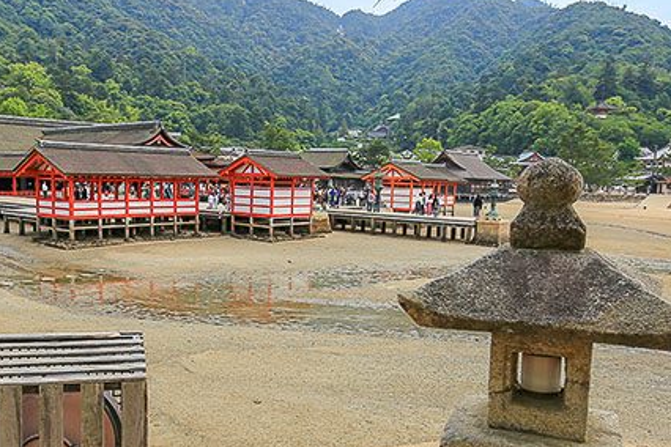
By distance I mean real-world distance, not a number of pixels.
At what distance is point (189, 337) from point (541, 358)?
10.4m

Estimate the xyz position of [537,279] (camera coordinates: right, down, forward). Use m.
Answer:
(0.76, 0.22, 2.67)

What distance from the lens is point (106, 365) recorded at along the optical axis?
3823 millimetres

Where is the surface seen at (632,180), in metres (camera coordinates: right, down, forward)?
(29.36, -4.18, 71.83)

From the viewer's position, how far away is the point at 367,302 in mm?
17402

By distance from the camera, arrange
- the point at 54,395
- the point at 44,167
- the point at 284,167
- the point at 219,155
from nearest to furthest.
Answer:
1. the point at 54,395
2. the point at 44,167
3. the point at 284,167
4. the point at 219,155

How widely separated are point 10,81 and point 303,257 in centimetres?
6013

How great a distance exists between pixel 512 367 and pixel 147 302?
14.2 metres

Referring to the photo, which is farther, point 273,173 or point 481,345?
point 273,173

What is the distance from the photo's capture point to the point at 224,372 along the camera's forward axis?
402 inches

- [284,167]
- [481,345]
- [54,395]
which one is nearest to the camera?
[54,395]

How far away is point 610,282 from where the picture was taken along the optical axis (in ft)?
8.59

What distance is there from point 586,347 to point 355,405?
6672 millimetres

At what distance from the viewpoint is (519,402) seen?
2825 mm

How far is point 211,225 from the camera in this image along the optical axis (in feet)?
104

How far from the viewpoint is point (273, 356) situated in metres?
11.3

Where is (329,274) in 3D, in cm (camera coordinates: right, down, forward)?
(-24, 165, 2171)

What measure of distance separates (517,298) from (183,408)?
6.68m

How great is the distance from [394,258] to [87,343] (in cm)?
2196

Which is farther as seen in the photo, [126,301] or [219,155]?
[219,155]

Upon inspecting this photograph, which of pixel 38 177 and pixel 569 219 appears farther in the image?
pixel 38 177

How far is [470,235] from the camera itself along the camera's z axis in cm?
3335

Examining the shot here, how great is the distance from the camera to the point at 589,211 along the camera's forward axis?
52.9 metres
